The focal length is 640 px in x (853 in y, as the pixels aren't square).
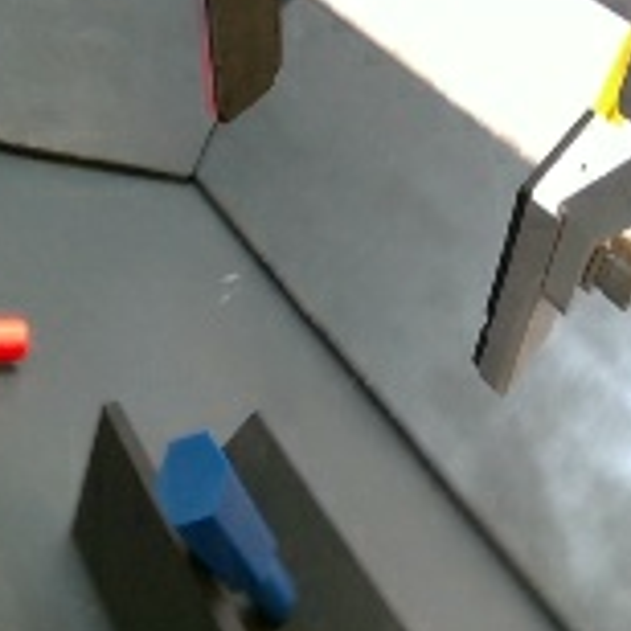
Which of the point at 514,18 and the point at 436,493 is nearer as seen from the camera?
the point at 436,493

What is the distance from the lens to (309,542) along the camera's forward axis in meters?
0.268

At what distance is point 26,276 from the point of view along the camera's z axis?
1.193 ft

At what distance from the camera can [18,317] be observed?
33.5 centimetres

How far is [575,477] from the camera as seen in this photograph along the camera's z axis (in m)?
0.387

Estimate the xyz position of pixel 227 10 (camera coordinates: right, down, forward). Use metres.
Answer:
(-0.018, -0.046, 0.130)

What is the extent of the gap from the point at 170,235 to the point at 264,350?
4.48 inches

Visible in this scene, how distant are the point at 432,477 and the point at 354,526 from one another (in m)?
0.091

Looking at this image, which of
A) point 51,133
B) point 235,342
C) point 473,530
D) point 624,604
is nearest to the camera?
point 624,604

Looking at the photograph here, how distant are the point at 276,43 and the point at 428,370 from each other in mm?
320

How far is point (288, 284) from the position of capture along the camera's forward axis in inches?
19.74

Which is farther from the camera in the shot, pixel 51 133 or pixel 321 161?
pixel 321 161

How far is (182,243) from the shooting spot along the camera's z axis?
1.602 ft

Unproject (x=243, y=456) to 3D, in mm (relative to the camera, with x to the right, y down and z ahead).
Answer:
(-33, 49, 294)

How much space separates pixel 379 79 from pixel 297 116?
0.257 ft

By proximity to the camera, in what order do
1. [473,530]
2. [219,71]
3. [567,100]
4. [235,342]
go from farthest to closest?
[567,100], [235,342], [473,530], [219,71]

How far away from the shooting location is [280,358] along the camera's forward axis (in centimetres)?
43.2

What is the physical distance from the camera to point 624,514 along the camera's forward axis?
0.371 m

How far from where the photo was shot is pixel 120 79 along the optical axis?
52.4 centimetres

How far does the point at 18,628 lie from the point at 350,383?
0.272 meters

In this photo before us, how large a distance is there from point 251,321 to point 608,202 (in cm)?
35.9

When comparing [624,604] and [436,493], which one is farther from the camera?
[436,493]

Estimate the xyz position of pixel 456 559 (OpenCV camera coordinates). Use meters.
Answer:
(0.081, 0.104, 0.363)
